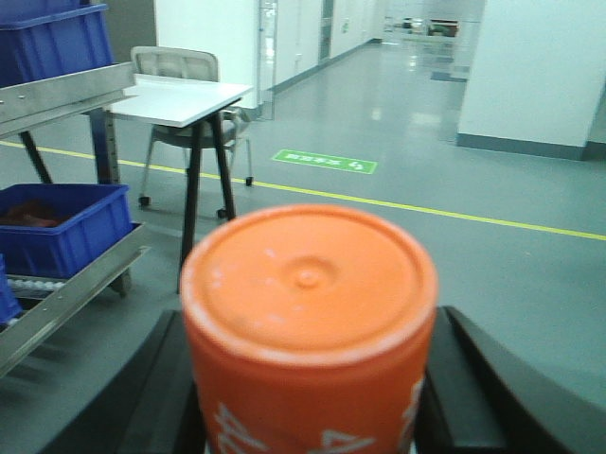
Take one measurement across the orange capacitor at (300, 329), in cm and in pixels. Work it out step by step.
Physical span ≈ 4.0 cm
Edge pixels: (186, 329), (432, 329)
Apparent span = 432 - 186 = 246 px
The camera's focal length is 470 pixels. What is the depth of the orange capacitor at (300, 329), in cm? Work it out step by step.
Distance from the camera = focal length · physical span / apparent span = 470 · 4.0 / 246 = 7.6 cm
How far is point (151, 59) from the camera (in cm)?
211.9
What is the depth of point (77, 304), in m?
1.375
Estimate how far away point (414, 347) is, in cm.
7.3
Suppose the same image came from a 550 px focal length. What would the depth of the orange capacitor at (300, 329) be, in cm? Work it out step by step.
Distance from the camera = focal length · physical span / apparent span = 550 · 4.0 / 246 = 8.9 cm
